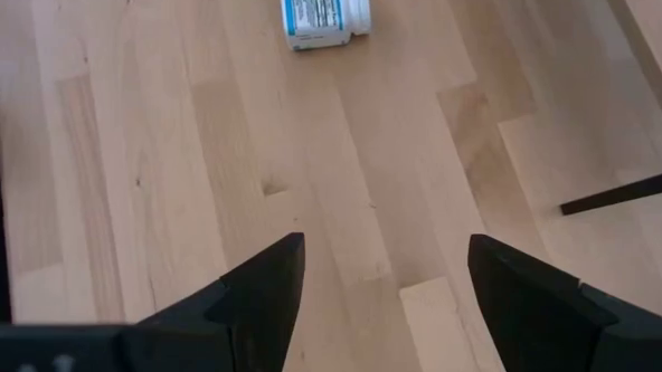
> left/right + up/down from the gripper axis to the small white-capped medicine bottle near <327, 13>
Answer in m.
Left by 0.037 metres, up by 0.086 metres.
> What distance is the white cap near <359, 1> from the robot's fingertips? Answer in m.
About 0.303 metres.
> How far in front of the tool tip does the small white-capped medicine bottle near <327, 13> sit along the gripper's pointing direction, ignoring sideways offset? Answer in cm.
About 27.8 centimetres.
